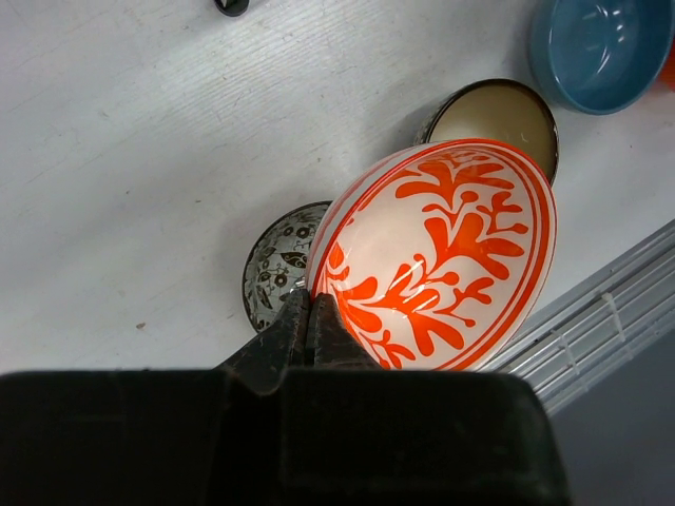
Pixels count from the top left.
Which is at a greater distance from the camera, the surface at (175, 159) or the bowl @ (443, 253)?
Answer: The surface at (175, 159)
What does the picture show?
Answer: A gripper holds a white bowl with an orange-red leafy pattern by its rim above a pale surface with other bowls on it.
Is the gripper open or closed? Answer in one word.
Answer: Closed
Could you estimate how far the surface at (167, 212) is from the camera?
Answer: ~11.7 inches
Okay, the surface at (283, 293) versus the surface at (659, 334): which one's closer to the camera?
Answer: The surface at (283, 293)
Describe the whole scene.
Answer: A dark gripper holds a tilted white bowl with an orange-red plant pattern over a pale, lightly marked surface. Nearby are a round dish with a dark floral pattern, a round container with a tan inside, and a blue bowl in the top right corner. A metal rack or rail runs along the lower right edge.
